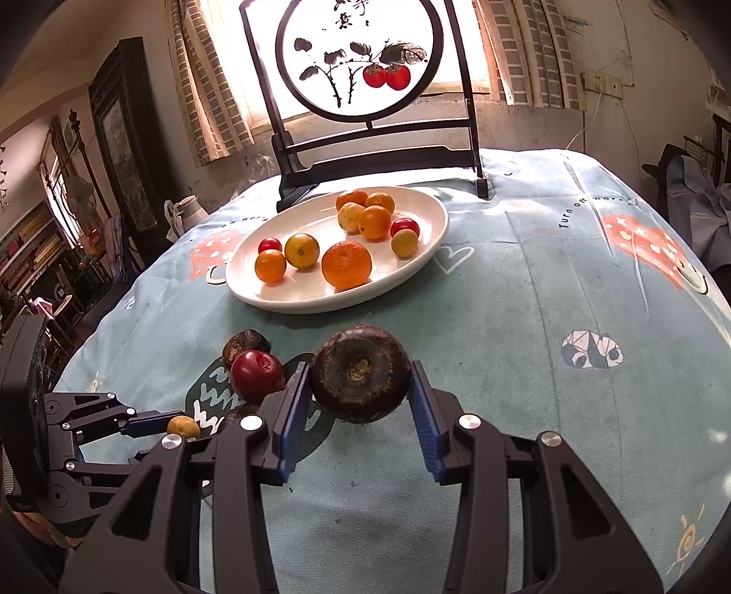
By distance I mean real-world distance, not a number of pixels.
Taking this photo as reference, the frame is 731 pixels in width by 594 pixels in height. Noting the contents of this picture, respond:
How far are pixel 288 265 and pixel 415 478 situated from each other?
25.9cm

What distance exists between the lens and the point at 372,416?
0.340ft

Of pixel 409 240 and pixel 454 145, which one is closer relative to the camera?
pixel 409 240

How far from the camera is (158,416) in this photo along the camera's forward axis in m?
0.161

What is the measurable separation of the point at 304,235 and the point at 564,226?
11.46 inches

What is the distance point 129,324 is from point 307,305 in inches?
12.90

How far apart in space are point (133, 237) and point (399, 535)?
7.091ft

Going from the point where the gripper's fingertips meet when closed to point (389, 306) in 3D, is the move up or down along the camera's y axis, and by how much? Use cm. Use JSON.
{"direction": "up", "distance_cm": 2.9}

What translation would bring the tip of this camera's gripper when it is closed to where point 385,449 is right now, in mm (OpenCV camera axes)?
(13, 50, 15)

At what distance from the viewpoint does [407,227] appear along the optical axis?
0.281m

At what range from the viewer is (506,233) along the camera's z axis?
0.272 metres

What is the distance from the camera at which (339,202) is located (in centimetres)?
36.2

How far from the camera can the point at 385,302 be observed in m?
0.238

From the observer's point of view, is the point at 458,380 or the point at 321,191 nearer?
the point at 458,380

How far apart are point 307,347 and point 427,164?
36.9cm

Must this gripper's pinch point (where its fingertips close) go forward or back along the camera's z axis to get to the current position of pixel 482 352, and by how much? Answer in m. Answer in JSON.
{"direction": "forward", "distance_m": 0.046}

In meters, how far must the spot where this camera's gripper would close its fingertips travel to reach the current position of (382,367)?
0.023

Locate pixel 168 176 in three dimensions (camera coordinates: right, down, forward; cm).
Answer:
(-110.9, -69.8, 122.1)

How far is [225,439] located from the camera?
0.064m

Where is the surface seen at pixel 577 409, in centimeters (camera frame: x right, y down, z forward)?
(12.6, 6.5, 11.9)

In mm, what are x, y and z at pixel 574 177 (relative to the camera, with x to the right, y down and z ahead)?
(358, -205, 341)

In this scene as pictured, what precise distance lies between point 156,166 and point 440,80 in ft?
4.830

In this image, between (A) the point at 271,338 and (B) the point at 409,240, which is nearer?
(A) the point at 271,338

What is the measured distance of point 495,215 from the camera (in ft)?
1.013

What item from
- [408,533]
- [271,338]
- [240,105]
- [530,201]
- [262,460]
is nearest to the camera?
[262,460]

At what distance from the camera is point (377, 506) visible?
0.390 feet

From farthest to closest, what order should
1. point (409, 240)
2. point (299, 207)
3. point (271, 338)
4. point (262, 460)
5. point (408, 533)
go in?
1. point (299, 207)
2. point (409, 240)
3. point (271, 338)
4. point (408, 533)
5. point (262, 460)
